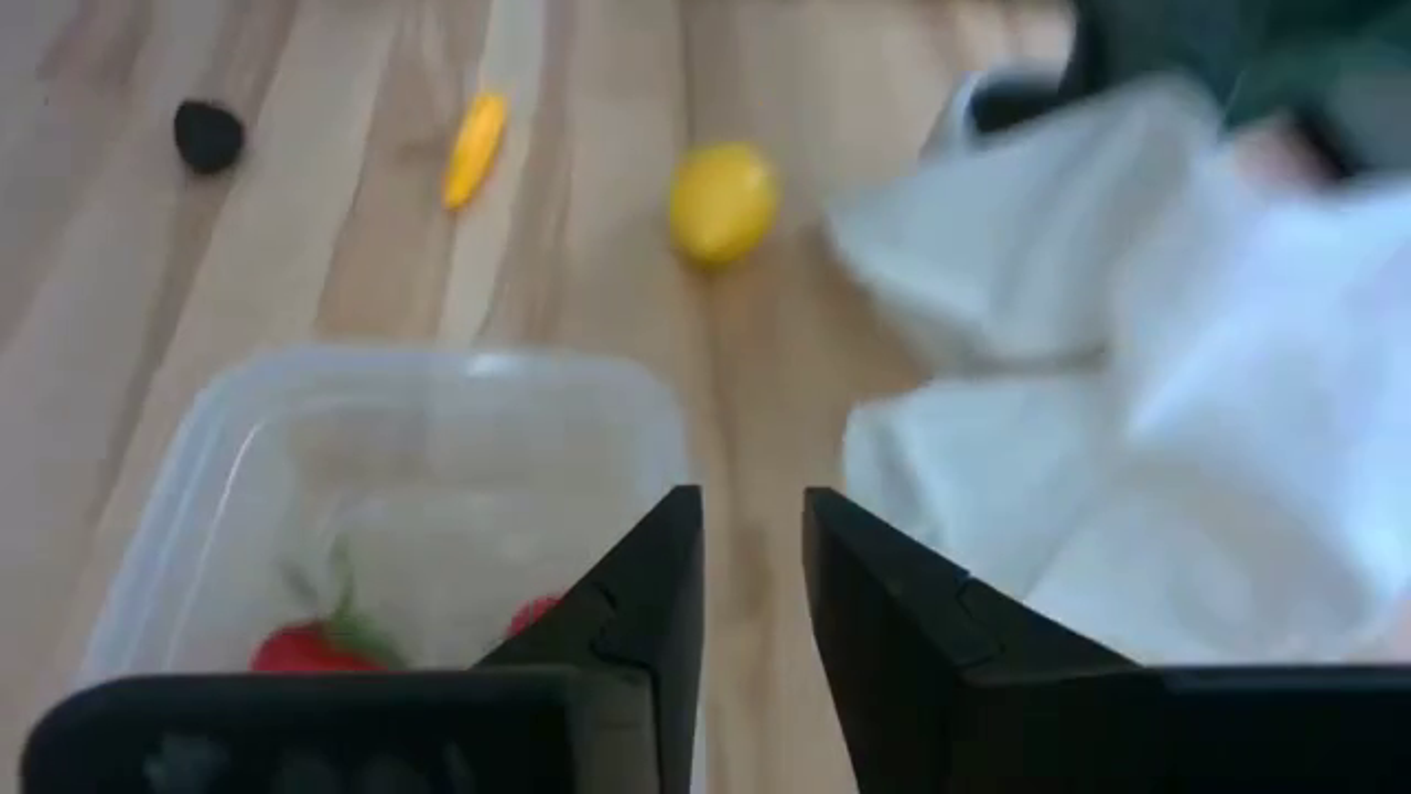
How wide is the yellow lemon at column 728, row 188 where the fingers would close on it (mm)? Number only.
40

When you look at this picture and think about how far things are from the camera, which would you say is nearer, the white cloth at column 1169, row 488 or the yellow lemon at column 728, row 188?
white cloth

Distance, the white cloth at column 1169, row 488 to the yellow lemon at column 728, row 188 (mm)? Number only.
171

